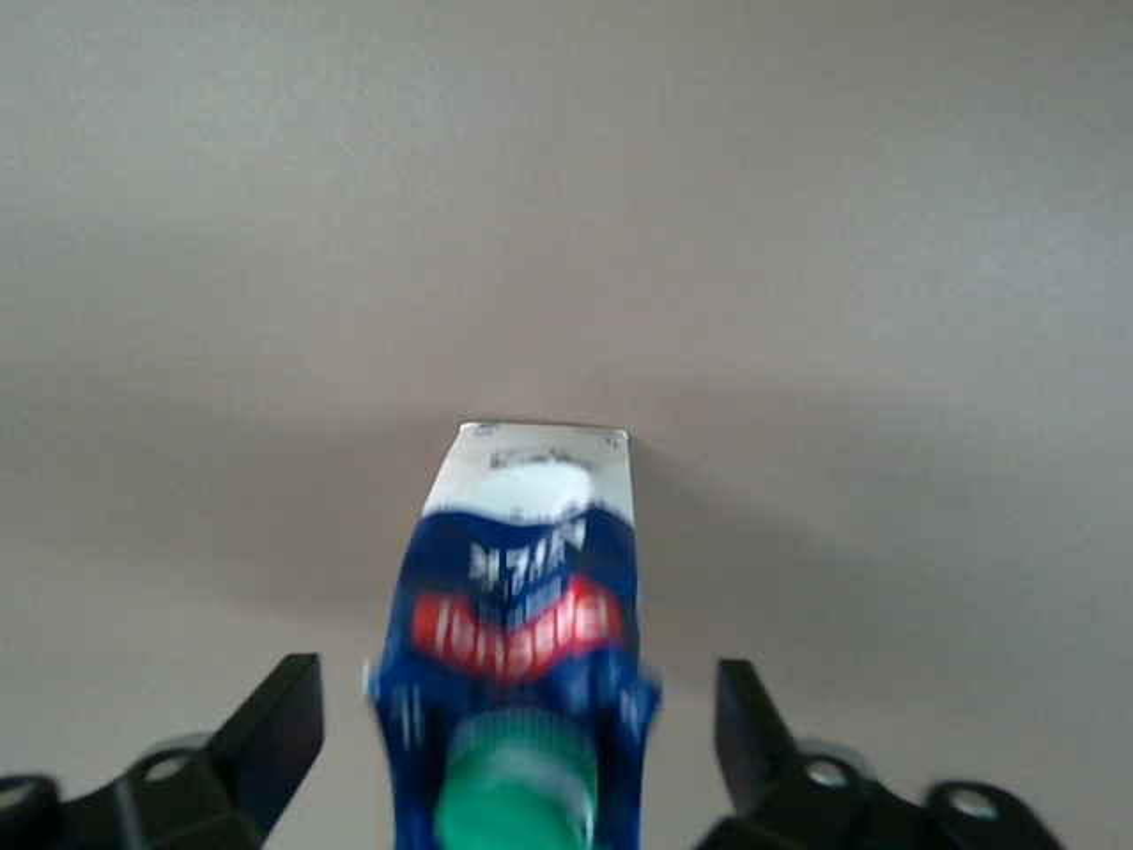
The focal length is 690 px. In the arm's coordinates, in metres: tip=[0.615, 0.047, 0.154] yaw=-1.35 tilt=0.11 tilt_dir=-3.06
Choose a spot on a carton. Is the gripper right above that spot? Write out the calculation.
Carton: at (530, 585)
Going straight down, the gripper lands at: (525, 677)
Error right in the image ~ 0.001 m
Error up in the image ~ 0.021 m
Image right, in the arm's axes = (cos(yaw), sin(yaw)) = (cos(-1.35), sin(-1.35)) = (0.219, -0.976)
Image up, in the arm's axes = (-sin(yaw), cos(yaw)) = (0.976, 0.219)
Move = error right * image right + error up * image up = 0.001 * (0.219, -0.976) + 0.021 * (0.976, 0.219) = (0.021, 0.004) m
New position = tip + move = (0.615, 0.047) + (0.021, 0.004) = (0.636, 0.051) m
Distance to move = sqrt(0.021**2 + 0.004**2) = 0.021 m
Lined up (within 0.02 m)? 0.021 >= 0.02, so no
